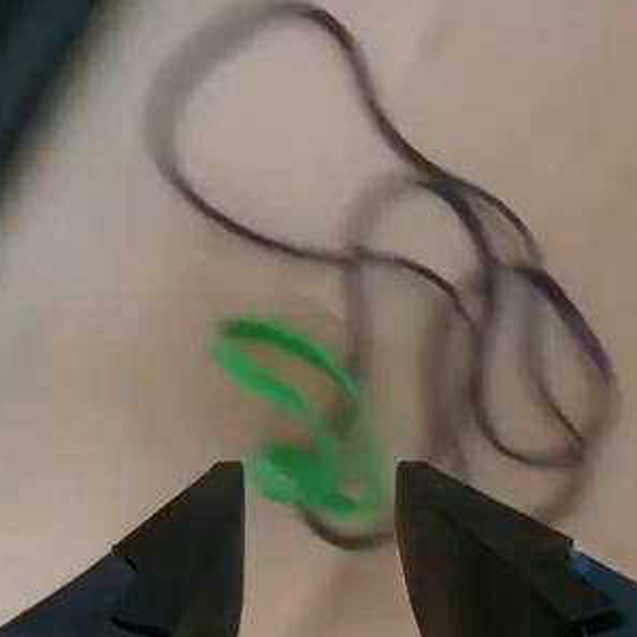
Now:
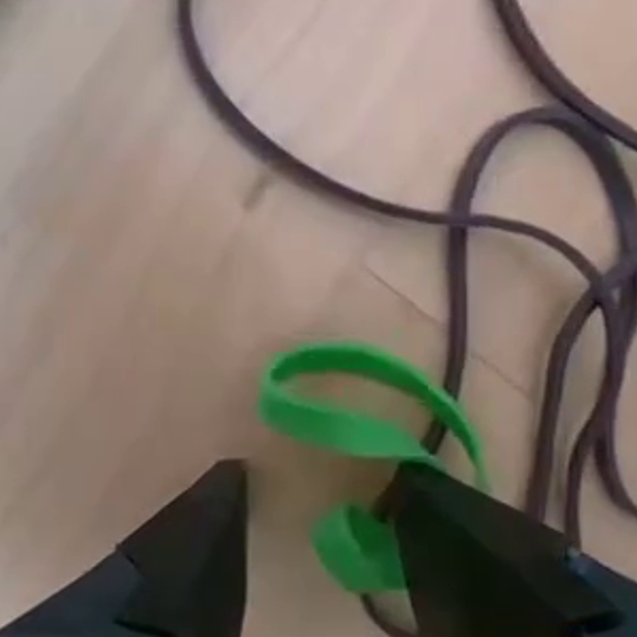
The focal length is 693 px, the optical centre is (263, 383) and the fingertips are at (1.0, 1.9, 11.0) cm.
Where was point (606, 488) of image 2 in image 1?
[488, 440]
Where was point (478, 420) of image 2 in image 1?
[381, 388]
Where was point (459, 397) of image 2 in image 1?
[363, 372]
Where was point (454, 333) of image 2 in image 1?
[355, 329]
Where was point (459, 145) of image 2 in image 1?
[348, 207]
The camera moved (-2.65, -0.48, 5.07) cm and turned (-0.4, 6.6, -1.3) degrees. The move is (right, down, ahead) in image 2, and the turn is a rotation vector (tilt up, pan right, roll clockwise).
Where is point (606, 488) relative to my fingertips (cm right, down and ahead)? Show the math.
Match in image 1: (488, 440)
Lens distortion: small
Without the rotation = (488, 440) rotated by (0.4, -6.6, 1.3) degrees = (401, 438)
Parallax in x = 401 - 606 = -205 px
Pixels from centre = 401 - 263 = 138 px
Depth = (focal length * move right - pixels from centre * move ahead) / parallax = (693 * (-2.65) - 138 * 5.07) / (-205) = (-1836.45 - 699.66) / (-205) = -2536.11 / (-205) = 12.4 cm
Right of the camera = (x - centre x) * depth / focal length = (606 - 263) * 12.4 / 693 = 6.1 cm
Down from the camera = (y - centre y) * depth / focal length = (488 - 383) * 12.4 / 693 = 1.9 cm
From the fingertips = (right, down, depth) - fingertips = (6.1, 1.9, 12.4) - (1.0, 1.9, 11.0) = (5.1, 0.0, 1.4) cm
Between the fingers? no
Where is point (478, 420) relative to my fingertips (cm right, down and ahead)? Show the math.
Match in image 1: (381, 388)
Lens distortion: small
Without the rotation = (381, 388) rotated by (0.4, -6.6, 1.3) degrees = (300, 385)
Parallax in x = 300 - 478 = -178 px
Pixels from centre = 300 - 263 = 37 px
Depth = (focal length * move right - pixels from centre * move ahead) / parallax = (693 * (-2.65) - 37 * 5.07) / (-178) = (-1836.45 - 187.59) / (-178) = -2024.04 / (-178) = 11.4 cm
Right of the camera = (x - centre x) * depth / focal length = (478 - 263) * 11.4 / 693 = 3.5 cm
Down from the camera = (y - centre y) * depth / focal length = (420 - 383) * 11.4 / 693 = 0.6 cm
From the fingertips = (right, down, depth) - fingertips = (3.5, 0.6, 11.4) - (1.0, 1.9, 11.0) = (2.5, -1.3, 0.4) cm
Between the fingers? maybe
